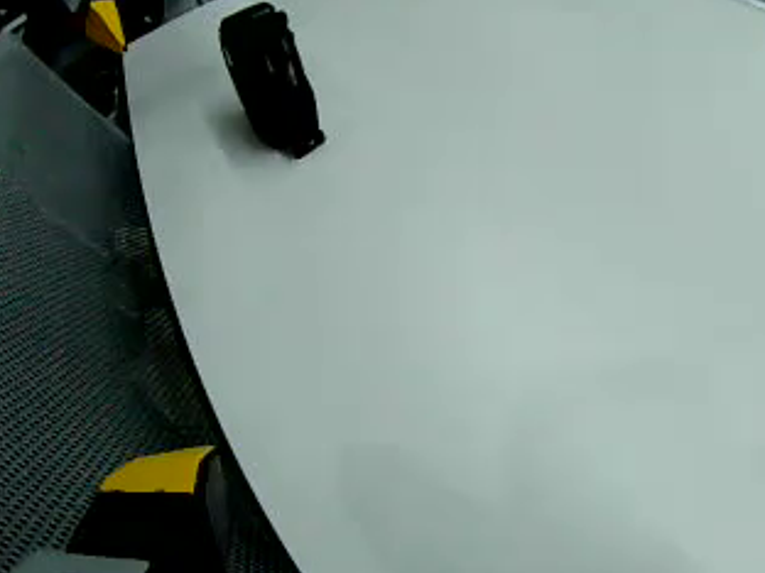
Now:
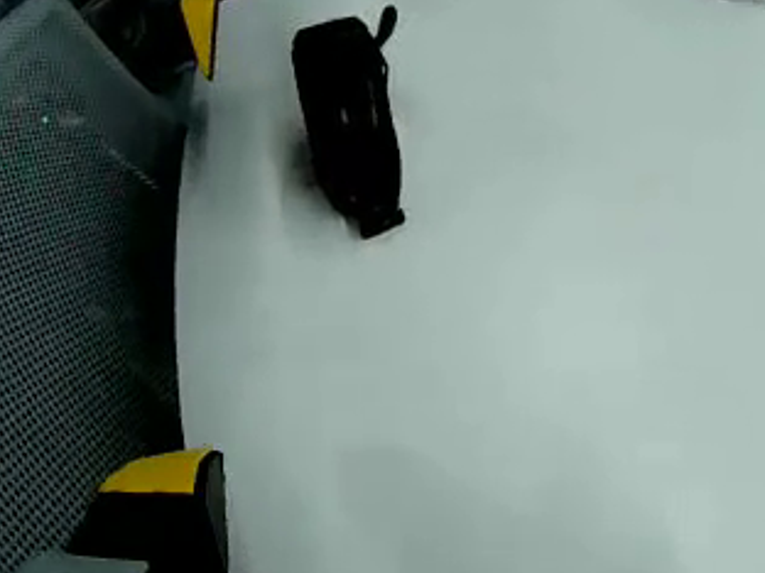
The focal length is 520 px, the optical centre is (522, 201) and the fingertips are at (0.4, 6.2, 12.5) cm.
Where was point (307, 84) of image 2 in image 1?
[234, 56]
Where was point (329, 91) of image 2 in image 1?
[254, 51]
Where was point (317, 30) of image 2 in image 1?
[236, 16]
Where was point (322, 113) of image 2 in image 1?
[250, 70]
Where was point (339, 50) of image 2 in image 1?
[256, 26]
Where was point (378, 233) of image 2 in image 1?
[307, 154]
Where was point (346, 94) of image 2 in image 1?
[268, 49]
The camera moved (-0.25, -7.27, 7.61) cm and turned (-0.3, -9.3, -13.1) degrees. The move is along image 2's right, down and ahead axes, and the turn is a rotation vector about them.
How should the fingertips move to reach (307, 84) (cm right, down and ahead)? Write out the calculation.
In image 1: (234, 56)
Lens distortion: too large to triangulate
Estimated depth ≈ 24.8 cm
Right of the camera ≈ -11.1 cm
Down from the camera ≈ -6.1 cm
Offset = (right, down, depth) - fingertips = (-11.1, -6.1, 24.8) - (0.4, 6.2, 12.5) = (-11.5, -12.3, 12.3) cm
Would closing now pinch that exact spot? no
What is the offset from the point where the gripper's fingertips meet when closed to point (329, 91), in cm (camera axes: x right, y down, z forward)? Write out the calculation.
In image 1: (254, 51)
Lens distortion: too large to triangulate
Estimated depth ≈ 24.6 cm
Right of the camera ≈ -9.7 cm
Down from the camera ≈ -5.6 cm
Offset = (right, down, depth) - fingertips = (-9.7, -5.6, 24.6) - (0.4, 6.2, 12.5) = (-10.1, -11.8, 12.1) cm
Would closing now pinch that exact spot? no
